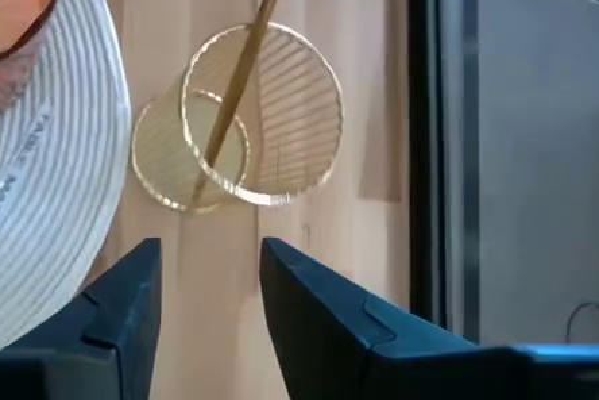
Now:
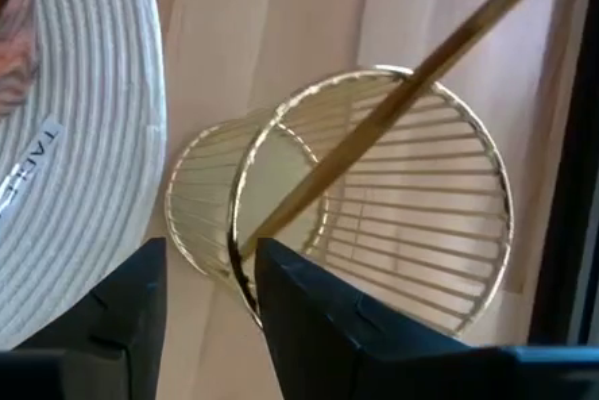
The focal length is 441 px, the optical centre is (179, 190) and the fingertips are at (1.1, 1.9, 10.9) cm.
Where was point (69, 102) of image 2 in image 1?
[57, 90]
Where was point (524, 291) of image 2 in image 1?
[401, 201]
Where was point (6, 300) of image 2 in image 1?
[27, 241]
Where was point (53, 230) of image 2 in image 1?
[56, 184]
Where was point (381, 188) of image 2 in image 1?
[289, 130]
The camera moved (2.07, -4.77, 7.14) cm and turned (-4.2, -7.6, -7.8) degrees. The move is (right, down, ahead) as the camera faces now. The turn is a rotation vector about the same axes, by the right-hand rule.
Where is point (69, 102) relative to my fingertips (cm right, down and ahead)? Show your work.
In image 1: (57, 90)
Lens distortion: small
With the camera's turn undone = (57, 90) rotated by (4.2, 7.6, 7.8) degrees = (133, 47)
Parallax in x = 133 - 69 = 64 px
Pixels from centre = 133 - 179 = -46 px
Depth = (focal length * move right - pixels from centre * move ahead) / parallax = (441 * 2.07 - (-46) * 7.14) / 64 = (912.87 - (-328.44)) / 64 = 1241.31 / 64 = 19.4 cm
Right of the camera = (x - centre x) * depth / focal length = (69 - 179) * 19.4 / 441 = -4.8 cm
Down from the camera = (y - centre y) * depth / focal length = (102 - 190) * 19.4 / 441 = -3.9 cm
From the fingertips = (right, down, depth) - fingertips = (-4.8, -3.9, 19.4) - (1.1, 1.9, 10.9) = (-5.9, -5.8, 8.5) cm
Would the fingertips close on that exact spot? no
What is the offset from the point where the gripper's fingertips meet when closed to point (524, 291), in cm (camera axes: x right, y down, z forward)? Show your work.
In image 1: (401, 201)
Lens distortion: small
With the camera's turn undone = (401, 201) rotated by (4.2, 7.6, 7.8) degrees = (478, 205)
Parallax in y = 205 - 291 = -86 px
Pixels from centre = 205 - 190 = 15 px
Depth = (focal length * move down - pixels from centre * move ahead) / parallax = (441 * (-4.77) - 15 * 7.14) / (-86) = (-2103.57 - 107.1) / (-86) = -2210.67 / (-86) = 25.7 cm
Right of the camera: about 20.4 cm
Down from the camera: about 6.0 cm
From the fingertips = (right, down, depth) - fingertips = (20.4, 6.0, 25.7) - (1.1, 1.9, 10.9) = (19.3, 4.1, 14.8) cm
Would the fingertips close on that exact spot? no
